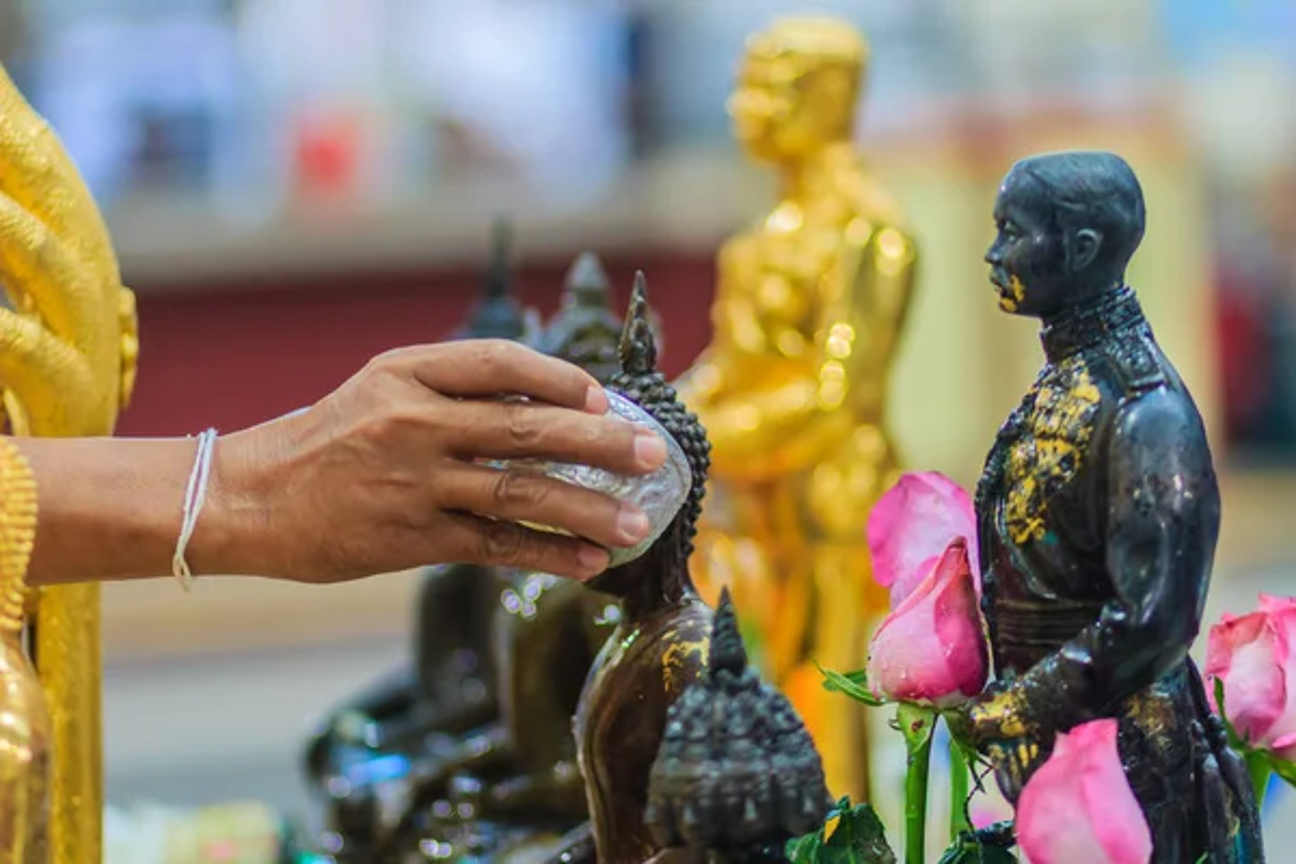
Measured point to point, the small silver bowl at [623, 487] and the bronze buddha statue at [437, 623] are 0.57 m apart.
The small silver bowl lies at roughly 1.15 m from the camera.
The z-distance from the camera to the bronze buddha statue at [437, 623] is 1.71 m.
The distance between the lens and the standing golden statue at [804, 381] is 1.71 m.
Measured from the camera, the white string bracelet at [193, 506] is 1.18 m away.
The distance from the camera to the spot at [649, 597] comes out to 1.24 m.
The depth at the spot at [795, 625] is 1.75 m.
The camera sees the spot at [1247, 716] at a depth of 1.19 m.
